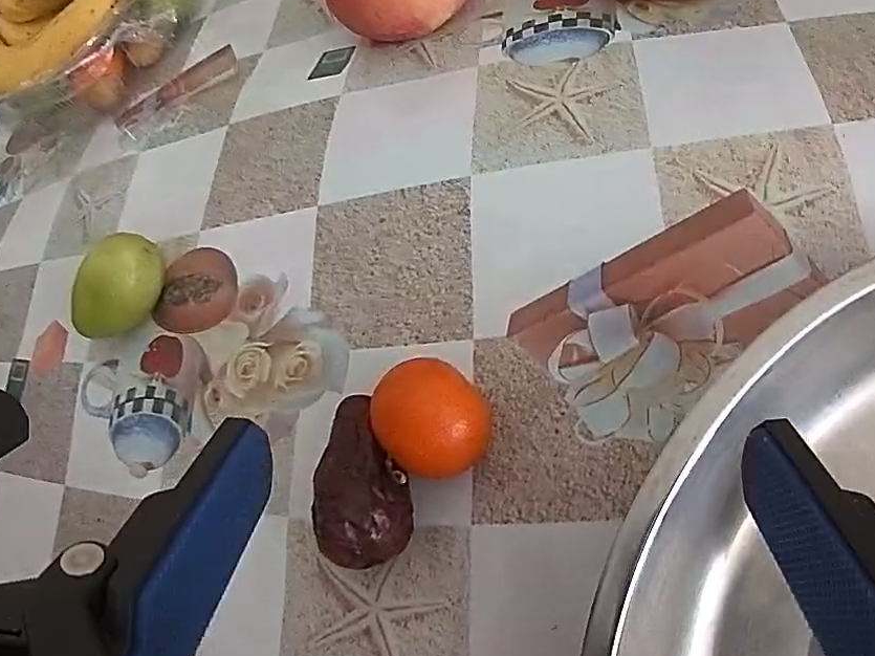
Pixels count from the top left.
**Before I do anything, I need to know how wide the tangerine located at 432,421 is. Don't use digits.**
four centimetres

**Camera-to-tangerine located at 432,421 range? Don't use digits.**
seventeen centimetres

